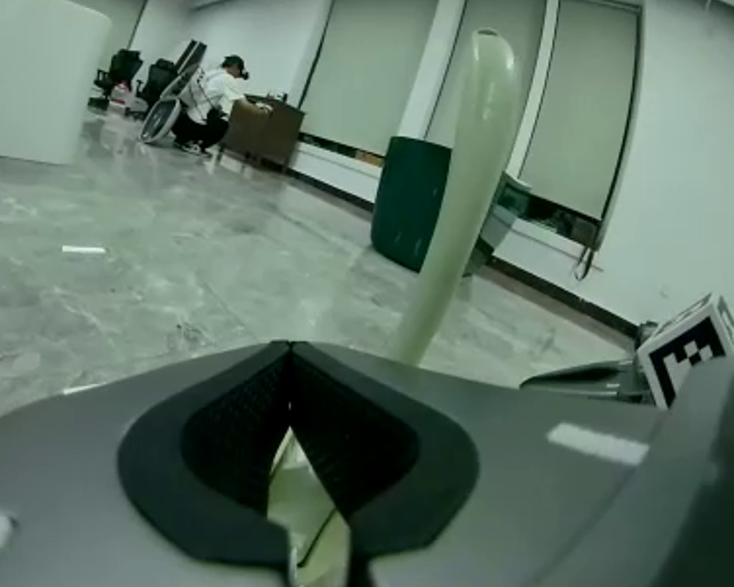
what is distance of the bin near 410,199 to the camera 1.17 meters
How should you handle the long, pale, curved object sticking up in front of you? Grip it firmly but gently around its shaft and move it slowly so its long end doesn't knock into anything.
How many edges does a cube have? Twelve edges
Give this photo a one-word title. Gripper
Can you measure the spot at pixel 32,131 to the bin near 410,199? 1.42 meters
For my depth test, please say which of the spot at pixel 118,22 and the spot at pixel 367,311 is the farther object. The spot at pixel 118,22
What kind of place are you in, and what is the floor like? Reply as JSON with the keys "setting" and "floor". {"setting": "indoor room", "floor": "shiny, marble-like"}
